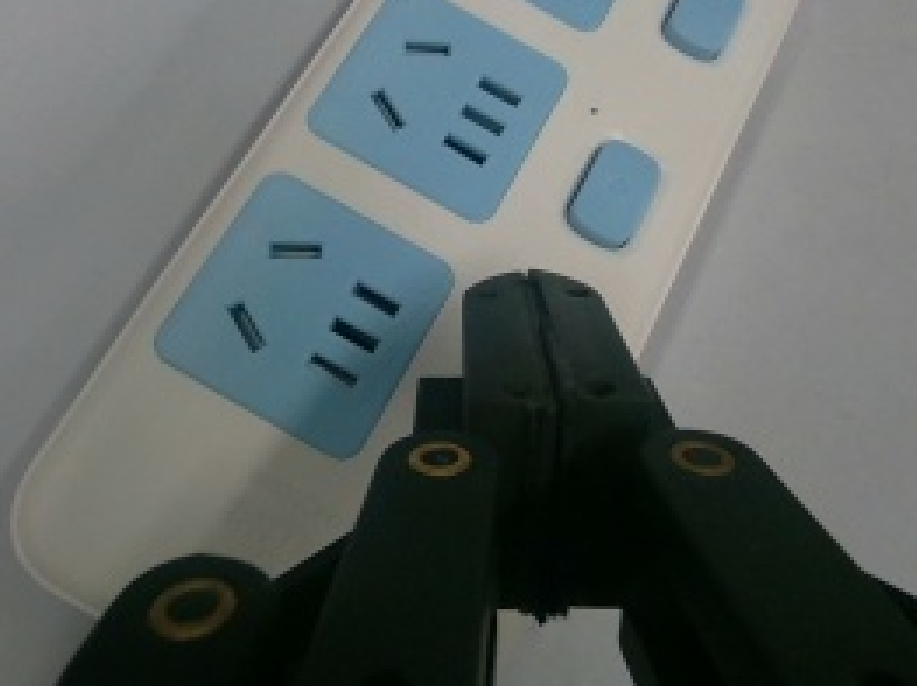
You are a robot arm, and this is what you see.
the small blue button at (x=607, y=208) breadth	12 mm
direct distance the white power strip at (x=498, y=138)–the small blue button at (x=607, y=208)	22 mm
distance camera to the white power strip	130 mm
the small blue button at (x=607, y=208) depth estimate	127 mm
